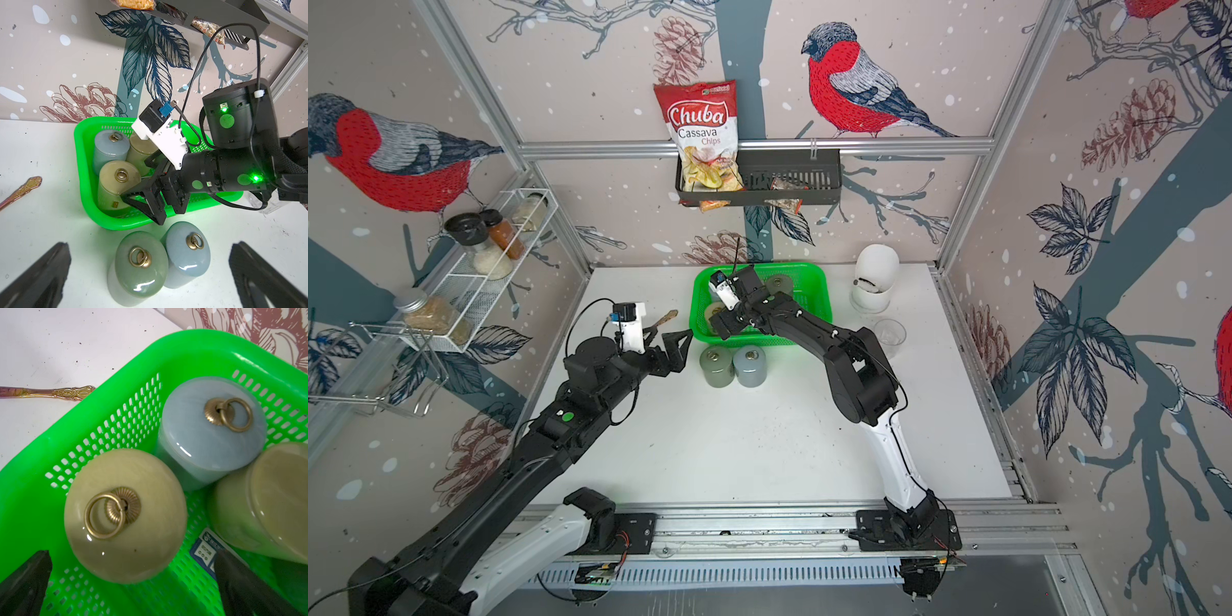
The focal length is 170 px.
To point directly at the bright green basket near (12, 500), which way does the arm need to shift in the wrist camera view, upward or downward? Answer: up
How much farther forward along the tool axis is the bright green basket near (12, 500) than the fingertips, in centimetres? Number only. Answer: 2.7
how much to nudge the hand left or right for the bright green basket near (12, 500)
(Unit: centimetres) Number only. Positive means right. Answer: -7.9
